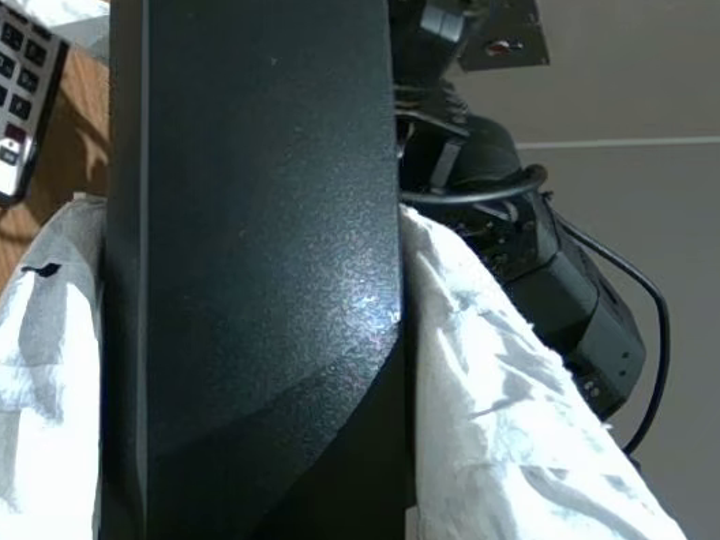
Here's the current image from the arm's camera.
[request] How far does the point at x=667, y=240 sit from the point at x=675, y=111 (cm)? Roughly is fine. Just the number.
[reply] 14
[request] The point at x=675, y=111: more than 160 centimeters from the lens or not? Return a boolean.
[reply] False
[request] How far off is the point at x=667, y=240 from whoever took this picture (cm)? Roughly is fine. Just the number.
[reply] 103
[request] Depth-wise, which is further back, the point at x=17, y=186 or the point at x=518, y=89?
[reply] point at x=518, y=89
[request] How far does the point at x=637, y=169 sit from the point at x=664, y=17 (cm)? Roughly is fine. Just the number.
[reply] 22
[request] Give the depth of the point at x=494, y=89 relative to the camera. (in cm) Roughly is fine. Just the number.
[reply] 100
